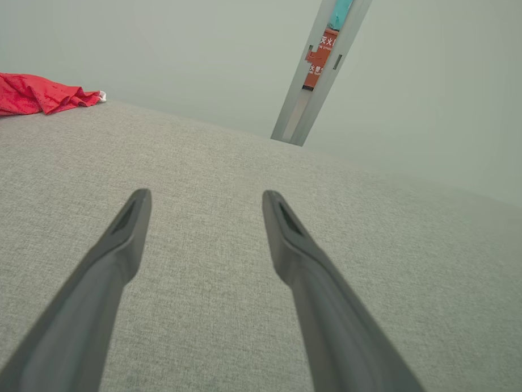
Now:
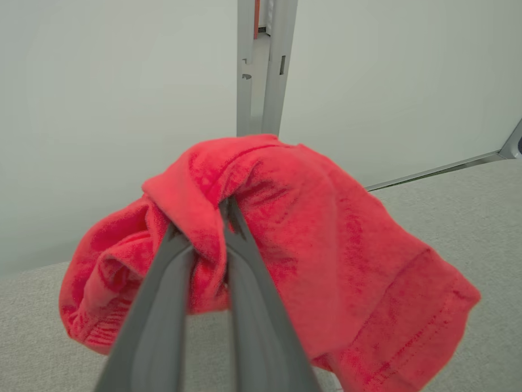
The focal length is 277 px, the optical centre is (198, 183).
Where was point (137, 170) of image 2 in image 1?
[198, 96]
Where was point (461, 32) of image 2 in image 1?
[486, 84]
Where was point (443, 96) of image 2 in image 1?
[461, 138]
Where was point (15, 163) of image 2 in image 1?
[121, 52]
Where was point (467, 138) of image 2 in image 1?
[477, 193]
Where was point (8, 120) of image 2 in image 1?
[134, 17]
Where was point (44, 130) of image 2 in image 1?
[152, 35]
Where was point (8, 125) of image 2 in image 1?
[131, 21]
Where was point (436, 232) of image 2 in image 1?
[405, 178]
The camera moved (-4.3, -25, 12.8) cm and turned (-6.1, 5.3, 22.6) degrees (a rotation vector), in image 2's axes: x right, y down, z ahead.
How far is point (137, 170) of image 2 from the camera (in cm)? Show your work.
Same point in image 1: (198, 96)
Lens distortion: small
Corrected for the turn = (198, 96) rotated by (6.1, -5.3, -22.6) degrees = (131, 74)
Parallax in y = 74 - 170 = -96 px
Pixels from centre = 74 - 183 = -109 px
Depth = (focal length * move down - pixels from centre * move ahead) / parallax = (277 * (-25) - (-109) * 12.8) / (-96) = (-6925 - (-1395.2)) / (-96) = -5529.8 / (-96) = 57.6 cm
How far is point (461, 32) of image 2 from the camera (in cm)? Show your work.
Same point in image 1: (486, 84)
Lens distortion: too large to triangulate
Estimated depth ≈ 53.9 cm
